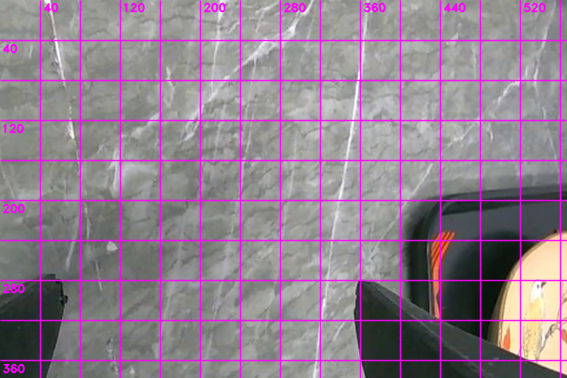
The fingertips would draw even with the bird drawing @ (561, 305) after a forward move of 15.8 centimeters.
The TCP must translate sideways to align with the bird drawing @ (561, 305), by 30.4 centimeters to the right.
